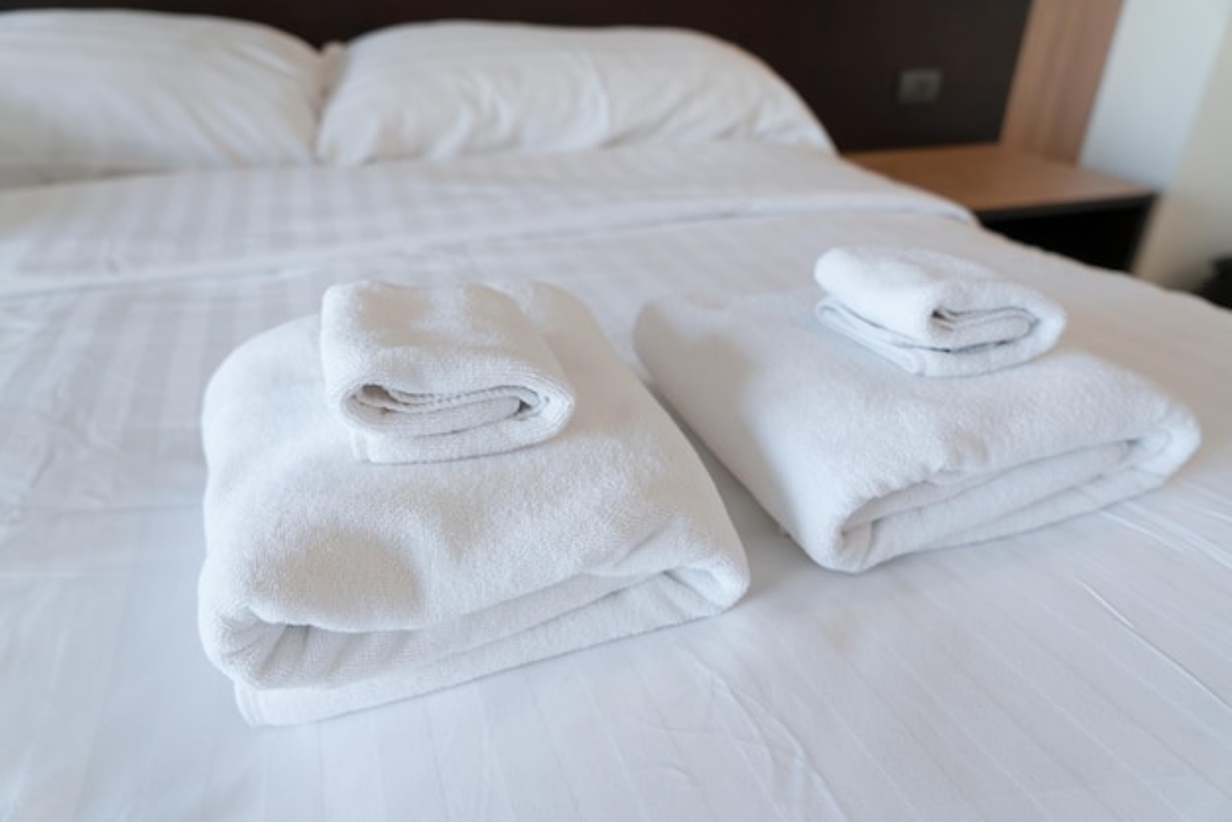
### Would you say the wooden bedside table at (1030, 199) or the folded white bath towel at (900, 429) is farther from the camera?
the wooden bedside table

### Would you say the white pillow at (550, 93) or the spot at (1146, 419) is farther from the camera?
the white pillow at (550, 93)

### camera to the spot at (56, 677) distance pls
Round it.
around 66 centimeters

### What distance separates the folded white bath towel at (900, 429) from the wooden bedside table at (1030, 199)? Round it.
around 97 centimeters

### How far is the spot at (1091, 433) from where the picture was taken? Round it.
around 74 centimeters

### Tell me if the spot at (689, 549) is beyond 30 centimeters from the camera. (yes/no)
yes

